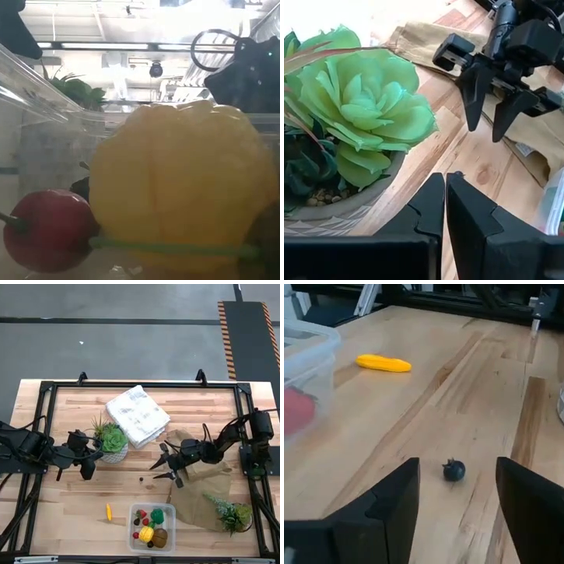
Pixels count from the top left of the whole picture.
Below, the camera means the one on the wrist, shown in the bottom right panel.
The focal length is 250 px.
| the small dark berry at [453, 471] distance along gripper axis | 5 cm. |
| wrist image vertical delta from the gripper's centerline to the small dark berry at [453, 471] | Down: 3 cm. |
